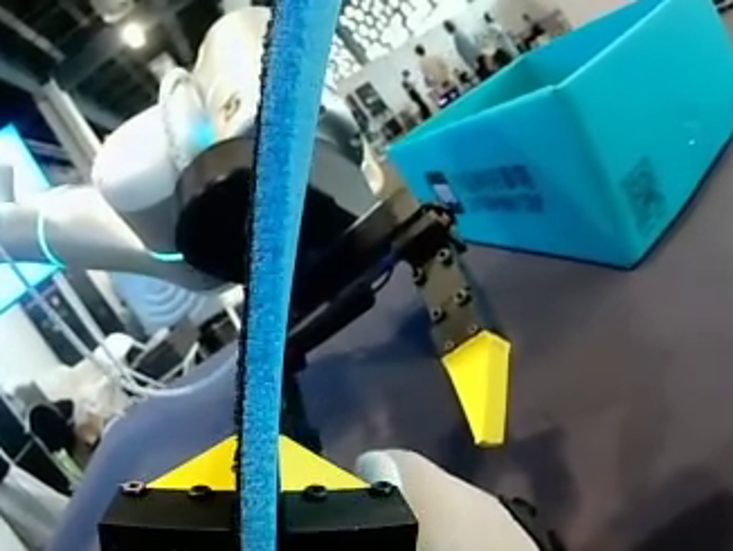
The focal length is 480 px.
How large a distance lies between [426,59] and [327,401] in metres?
7.367

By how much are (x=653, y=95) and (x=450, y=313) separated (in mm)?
258

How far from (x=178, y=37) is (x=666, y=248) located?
7973 millimetres

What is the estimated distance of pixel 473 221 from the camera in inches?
20.32

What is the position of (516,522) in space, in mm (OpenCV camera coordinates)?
(45, 67, 115)

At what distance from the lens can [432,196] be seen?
1.890 ft

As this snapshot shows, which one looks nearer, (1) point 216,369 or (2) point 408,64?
(1) point 216,369

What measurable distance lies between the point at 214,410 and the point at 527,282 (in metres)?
0.400

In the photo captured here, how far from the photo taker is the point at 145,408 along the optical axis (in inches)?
29.39

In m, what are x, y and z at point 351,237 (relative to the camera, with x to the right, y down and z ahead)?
(-0.008, -0.020, 0.250)

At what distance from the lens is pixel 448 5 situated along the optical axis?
6.426m

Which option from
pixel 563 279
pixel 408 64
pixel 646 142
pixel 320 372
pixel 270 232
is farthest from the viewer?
pixel 408 64

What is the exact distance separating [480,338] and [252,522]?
0.147 m

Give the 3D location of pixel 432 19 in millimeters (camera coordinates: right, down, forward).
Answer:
(1211, -3931, 6604)

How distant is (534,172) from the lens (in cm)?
35.7

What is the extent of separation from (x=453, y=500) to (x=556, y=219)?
12.17 inches

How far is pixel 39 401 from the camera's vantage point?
111.01 inches

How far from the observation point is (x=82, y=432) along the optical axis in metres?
3.176

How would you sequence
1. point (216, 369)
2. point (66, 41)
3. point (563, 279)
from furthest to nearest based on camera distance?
point (66, 41) > point (216, 369) > point (563, 279)

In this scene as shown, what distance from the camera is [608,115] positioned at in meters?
0.288

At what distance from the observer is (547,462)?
22.3 centimetres

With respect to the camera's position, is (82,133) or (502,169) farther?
(82,133)

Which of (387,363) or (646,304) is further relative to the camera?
(387,363)
